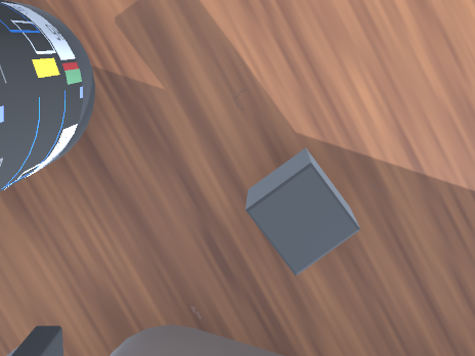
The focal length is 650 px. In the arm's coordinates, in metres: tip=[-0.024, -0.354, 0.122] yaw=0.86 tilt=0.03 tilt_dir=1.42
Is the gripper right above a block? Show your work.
Block: at (300, 212)
Spot straight below the gripper: (312, 230)
Error right in the image ≈ -0.003 m
Error up in the image ≈ 0.005 m
Image right, in the arm's axes = (cos(yaw), sin(yaw)) = (cos(0.86), sin(0.86)) = (0.652, 0.758)
Image up, in the arm's axes = (-sin(yaw), cos(yaw)) = (-0.758, 0.652)
Move = error right · image right + error up · image up = -0.003 · (0.652, 0.758) + 0.005 · (-0.758, 0.652) = (-0.006, 0.001) m
Target = tip + move = (-0.024, -0.354) + (-0.006, 0.001) = (-0.030, -0.353) m
Distance to move = √((-0.006)² + 0.001²) = 0.006 m
Lined up (within 0.02 m)? 0.006 < 0.02, so yes
